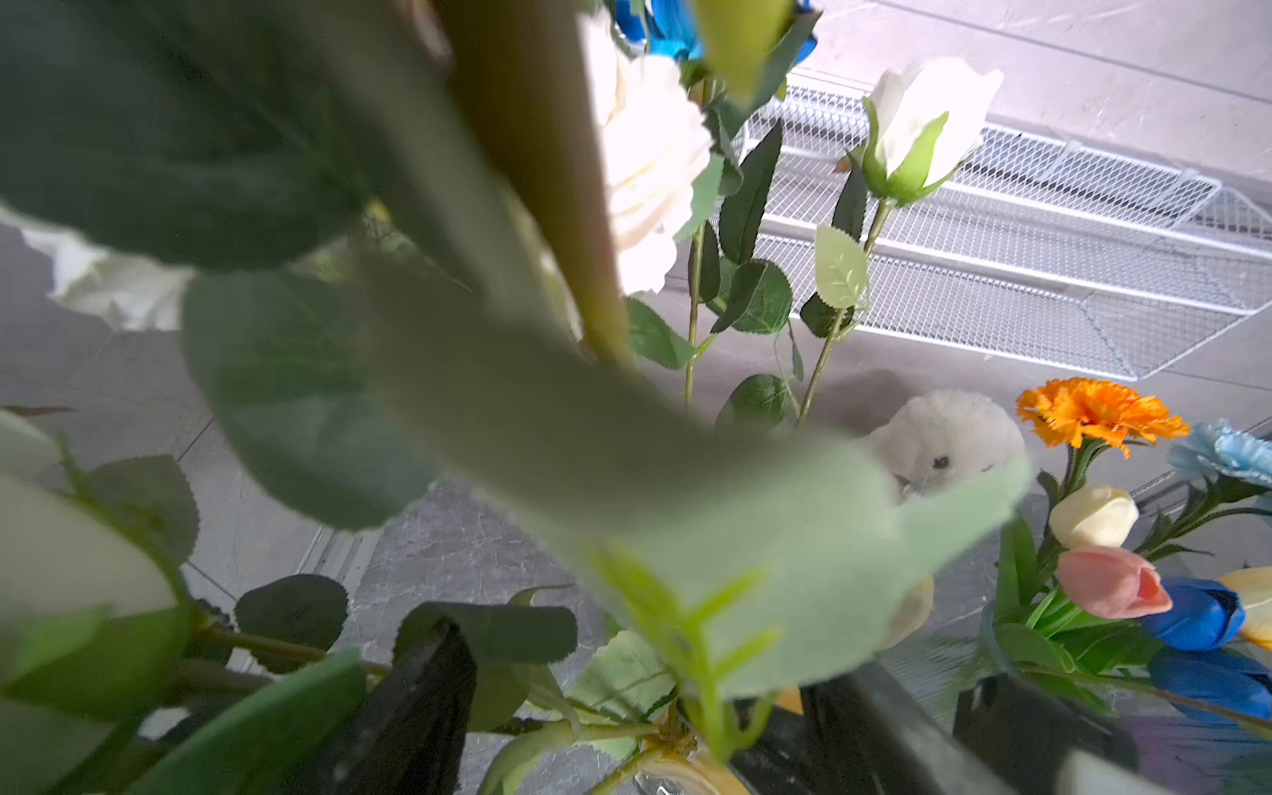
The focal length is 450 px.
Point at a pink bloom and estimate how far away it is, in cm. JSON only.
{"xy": [1110, 581], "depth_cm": 23.6}
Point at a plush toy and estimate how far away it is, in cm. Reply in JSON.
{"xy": [951, 434], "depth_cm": 44.8}
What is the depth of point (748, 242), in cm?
18.7
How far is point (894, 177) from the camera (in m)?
0.219
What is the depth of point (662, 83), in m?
0.101
